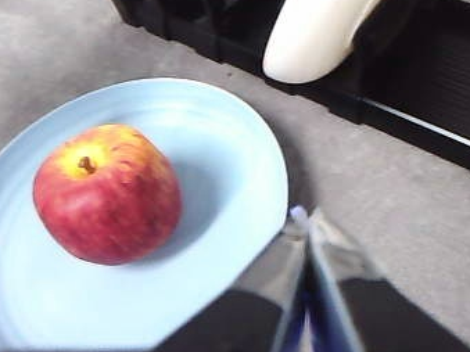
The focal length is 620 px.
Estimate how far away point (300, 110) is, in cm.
41.6
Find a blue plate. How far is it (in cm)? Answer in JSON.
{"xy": [18, 293], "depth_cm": 35.5}
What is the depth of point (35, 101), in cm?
45.6
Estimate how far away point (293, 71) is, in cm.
32.2
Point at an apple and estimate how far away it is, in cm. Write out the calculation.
Location: (106, 189)
Edge pixels: (52, 234), (166, 158)
Size in pixels = √((166 − 52)² + (234 − 158)²) = 137 px
Real size ≈ 6.8 cm
Distance = focal length × real size ÷ size in pixels = 620 × 6.8 ÷ 137 = 30.8 cm
